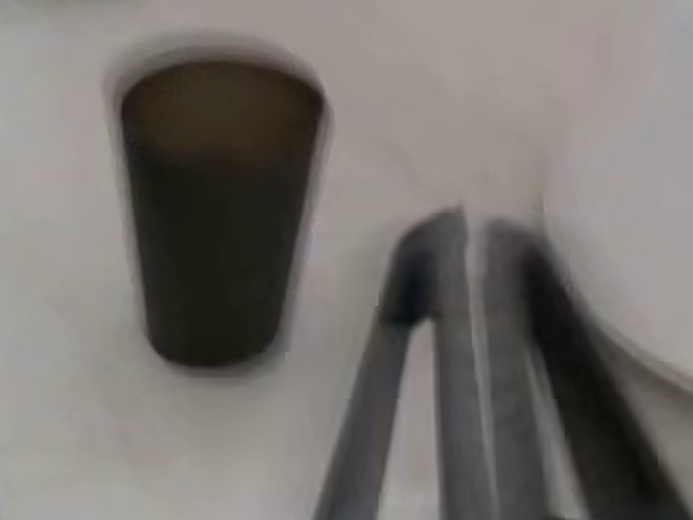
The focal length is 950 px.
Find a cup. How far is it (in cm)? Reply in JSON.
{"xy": [220, 206], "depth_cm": 33.2}
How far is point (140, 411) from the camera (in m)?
0.380
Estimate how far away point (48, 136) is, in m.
0.510
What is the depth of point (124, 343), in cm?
40.6
